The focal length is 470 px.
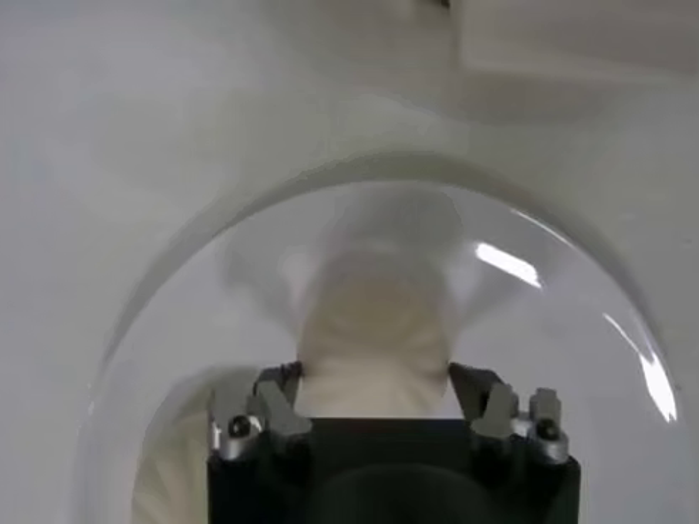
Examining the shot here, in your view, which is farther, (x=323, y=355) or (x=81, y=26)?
(x=81, y=26)

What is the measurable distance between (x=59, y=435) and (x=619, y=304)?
12.11 inches

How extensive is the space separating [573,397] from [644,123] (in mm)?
171

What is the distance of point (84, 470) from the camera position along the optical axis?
0.222 m

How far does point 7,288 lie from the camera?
0.250 m

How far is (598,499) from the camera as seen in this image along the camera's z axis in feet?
0.844

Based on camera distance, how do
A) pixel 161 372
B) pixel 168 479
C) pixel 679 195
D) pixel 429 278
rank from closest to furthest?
pixel 168 479 < pixel 161 372 < pixel 429 278 < pixel 679 195

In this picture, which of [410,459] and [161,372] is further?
[161,372]

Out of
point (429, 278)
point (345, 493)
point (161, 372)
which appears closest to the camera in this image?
point (345, 493)

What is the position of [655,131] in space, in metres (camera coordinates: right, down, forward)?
(0.186, -0.079, 0.284)

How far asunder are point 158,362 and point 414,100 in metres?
0.200

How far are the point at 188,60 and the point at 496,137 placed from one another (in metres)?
0.181

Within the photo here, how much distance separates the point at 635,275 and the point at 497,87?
0.454 feet

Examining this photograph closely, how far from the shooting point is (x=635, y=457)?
10.08 inches

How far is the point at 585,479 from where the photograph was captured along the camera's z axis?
0.258 m

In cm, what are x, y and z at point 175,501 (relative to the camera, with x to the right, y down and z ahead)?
(-7.4, 10.3, 20.0)

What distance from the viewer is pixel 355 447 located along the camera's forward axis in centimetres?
14.8

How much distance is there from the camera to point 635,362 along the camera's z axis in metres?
0.256

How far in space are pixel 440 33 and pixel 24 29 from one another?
233mm

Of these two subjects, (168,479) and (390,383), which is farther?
(390,383)

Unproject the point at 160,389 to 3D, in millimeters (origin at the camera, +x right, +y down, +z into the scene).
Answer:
(-94, 63, 235)

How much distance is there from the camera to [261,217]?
0.236 metres

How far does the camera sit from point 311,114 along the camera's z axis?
27.0cm
